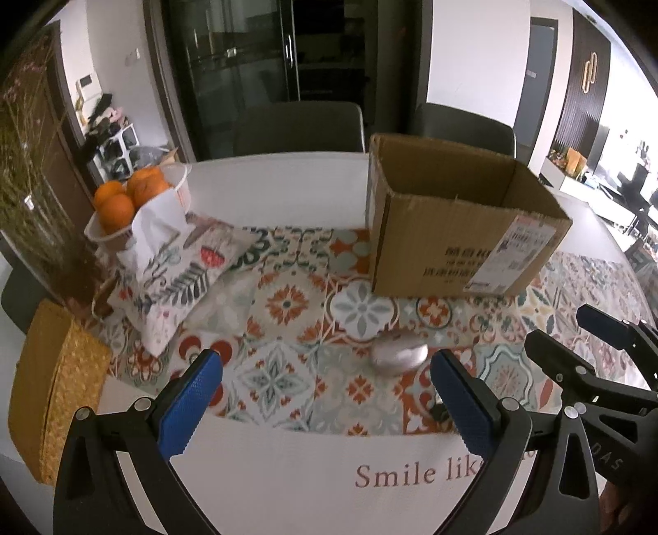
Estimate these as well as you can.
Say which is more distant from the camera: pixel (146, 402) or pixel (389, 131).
Pixel (389, 131)
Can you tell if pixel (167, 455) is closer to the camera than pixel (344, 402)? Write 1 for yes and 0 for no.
1
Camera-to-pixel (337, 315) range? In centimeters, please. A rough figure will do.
30 centimetres
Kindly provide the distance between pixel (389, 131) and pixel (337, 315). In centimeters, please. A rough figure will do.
156 centimetres
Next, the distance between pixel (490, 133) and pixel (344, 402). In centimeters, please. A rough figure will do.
88 centimetres
